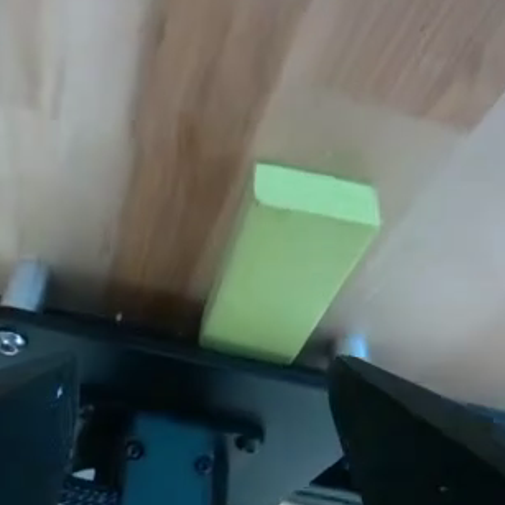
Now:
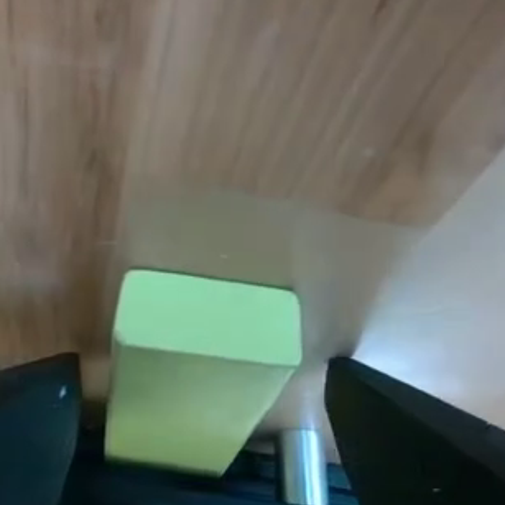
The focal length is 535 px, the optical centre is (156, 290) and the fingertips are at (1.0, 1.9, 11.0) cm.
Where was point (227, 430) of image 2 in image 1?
[304, 311]
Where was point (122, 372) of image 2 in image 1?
[243, 239]
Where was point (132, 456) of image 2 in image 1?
[226, 337]
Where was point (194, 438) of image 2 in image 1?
[276, 320]
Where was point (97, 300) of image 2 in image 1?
[225, 191]
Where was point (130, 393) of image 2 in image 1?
[242, 265]
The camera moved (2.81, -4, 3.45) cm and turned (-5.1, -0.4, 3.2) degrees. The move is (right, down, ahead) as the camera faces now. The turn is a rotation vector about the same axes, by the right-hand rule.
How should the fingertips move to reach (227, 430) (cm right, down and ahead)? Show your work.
Match in image 1: (304, 311)
Lens distortion: small
Without the rotation = (304, 311) rotated by (5.1, 0.4, -3.2) degrees = (308, 255)
Parallax in y = 255 - 430 = -175 px
Pixels from centre = 255 - 290 = -35 px
Depth = (focal length · move down - pixels from centre · move ahead) / parallax = (535 · (-4) - (-35) · 3.45) / (-175) = (-2140 - (-120.75)) / (-175) = -2019.25 / (-175) = 11.5 cm
Right of the camera = (x - centre x) · depth / focal length = (227 - 156) · 11.5 / 535 = 1.5 cm
Down from the camera = (y - centre y) · depth / focal length = (430 - 290) · 11.5 / 535 = 3.0 cm
From the fingertips = (right, down, depth) - fingertips = (1.5, 3.0, 11.5) - (1.0, 1.9, 11.0) = (0.5, 1.1, 0.5) cm
Between the fingers? maybe
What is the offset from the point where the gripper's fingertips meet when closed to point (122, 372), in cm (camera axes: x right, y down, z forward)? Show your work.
Match in image 1: (243, 239)
Lens distortion: small
Without the rotation = (243, 239) rotated by (5.1, 0.4, -3.2) degrees = (244, 185)
Parallax in y = 185 - 372 = -187 px
Pixels from centre = 185 - 290 = -105 px
Depth = (focal length · move down - pixels from centre · move ahead) / parallax = (535 · (-4) - (-105) · 3.45) / (-187) = (-2140 - (-362.25)) / (-187) = -1777.75 / (-187) = 9.5 cm
Right of the camera = (x - centre x) · depth / focal length = (122 - 156) · 9.5 / 535 = -0.6 cm
Down from the camera = (y - centre y) · depth / focal length = (372 - 290) · 9.5 / 535 = 1.5 cm
From the fingertips = (right, down, depth) - fingertips = (-0.6, 1.5, 9.5) - (1.0, 1.9, 11.0) = (-1.6, -0.4, -1.5) cm
Between the fingers? yes
